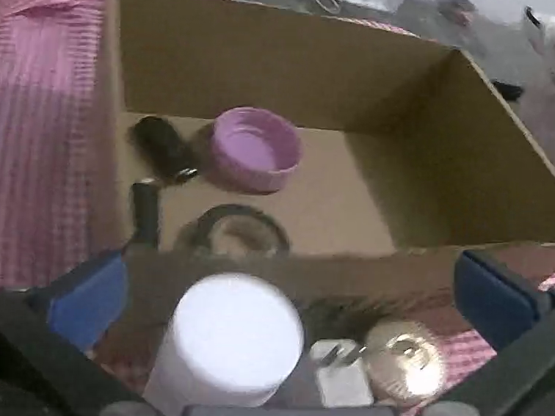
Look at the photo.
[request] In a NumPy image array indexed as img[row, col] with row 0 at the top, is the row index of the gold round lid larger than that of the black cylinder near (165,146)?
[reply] Yes.
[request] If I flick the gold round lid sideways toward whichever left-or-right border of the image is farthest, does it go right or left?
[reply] Left.
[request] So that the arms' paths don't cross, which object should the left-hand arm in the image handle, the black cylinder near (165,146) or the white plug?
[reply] The black cylinder.
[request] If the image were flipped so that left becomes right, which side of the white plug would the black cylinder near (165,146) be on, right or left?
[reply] Right.
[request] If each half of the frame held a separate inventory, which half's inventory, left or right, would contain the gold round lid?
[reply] Right.
